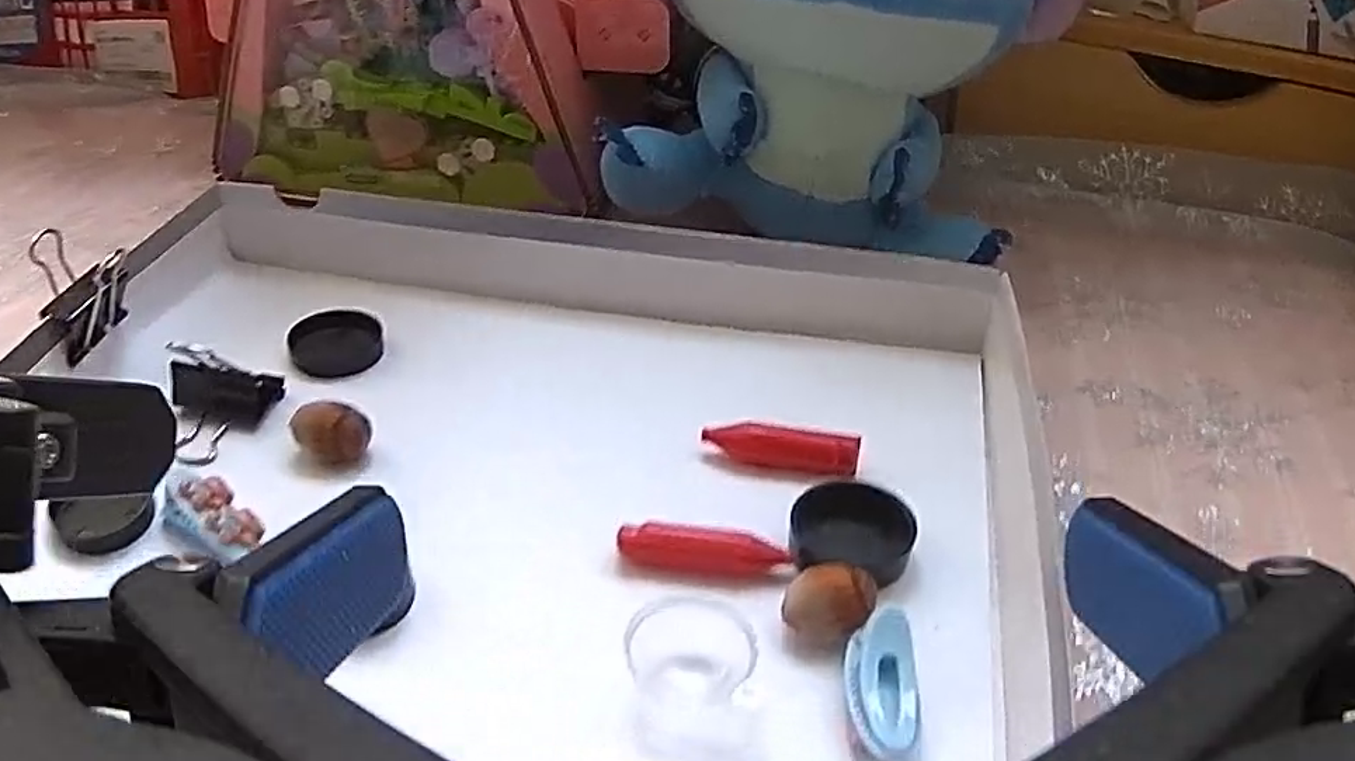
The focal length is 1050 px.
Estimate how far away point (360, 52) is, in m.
0.42
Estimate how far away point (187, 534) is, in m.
0.25
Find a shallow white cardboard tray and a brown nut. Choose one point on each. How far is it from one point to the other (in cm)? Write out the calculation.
Shallow white cardboard tray: pixel (549, 382), depth ≈ 33.4 cm
Brown nut: pixel (830, 597), depth ≈ 24.1 cm
Offset across the image ≈ 9.3 cm
Depth offset = 33.4 - 24.1 = 9.3 cm
Total distance = √(offset across the image² + depth offset²) = √(9.3² + 9.3²) = 13.2 cm
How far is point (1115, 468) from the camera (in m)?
0.31
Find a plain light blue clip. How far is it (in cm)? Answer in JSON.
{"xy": [878, 662], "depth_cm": 22.9}
